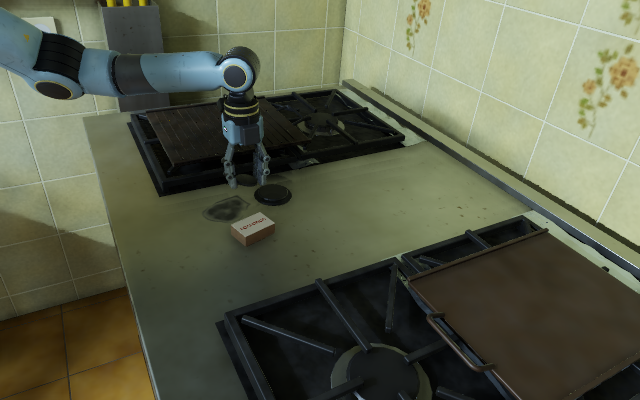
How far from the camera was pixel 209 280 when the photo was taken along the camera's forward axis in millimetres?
775

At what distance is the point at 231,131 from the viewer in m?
0.838

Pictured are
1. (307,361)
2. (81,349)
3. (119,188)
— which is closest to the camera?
(307,361)

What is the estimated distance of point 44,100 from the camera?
56.40 inches

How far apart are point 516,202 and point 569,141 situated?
0.197 metres

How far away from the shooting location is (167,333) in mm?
677

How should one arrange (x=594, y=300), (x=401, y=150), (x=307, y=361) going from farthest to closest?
(x=401, y=150) → (x=594, y=300) → (x=307, y=361)

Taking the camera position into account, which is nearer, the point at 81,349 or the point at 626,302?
the point at 626,302

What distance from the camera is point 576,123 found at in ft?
3.442

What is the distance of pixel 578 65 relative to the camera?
1017 mm

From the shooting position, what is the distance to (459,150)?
1213 mm

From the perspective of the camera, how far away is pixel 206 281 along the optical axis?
30.42 inches

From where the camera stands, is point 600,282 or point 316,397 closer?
point 316,397

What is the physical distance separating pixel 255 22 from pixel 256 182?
91.6 centimetres

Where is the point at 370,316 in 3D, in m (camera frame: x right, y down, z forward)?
(0.081, 0.186, 0.730)

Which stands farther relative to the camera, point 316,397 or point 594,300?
point 594,300

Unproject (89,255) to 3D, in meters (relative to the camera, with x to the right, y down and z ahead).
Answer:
(-0.900, 0.217, 1.786)

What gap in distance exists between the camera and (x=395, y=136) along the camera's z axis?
123.5 centimetres

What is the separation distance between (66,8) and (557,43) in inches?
52.44

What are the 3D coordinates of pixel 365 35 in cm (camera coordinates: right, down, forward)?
(16.8, -60.8, 169.1)

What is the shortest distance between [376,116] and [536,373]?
0.882 metres

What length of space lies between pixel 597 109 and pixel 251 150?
0.774 metres

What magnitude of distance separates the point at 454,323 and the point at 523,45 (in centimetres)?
78.4
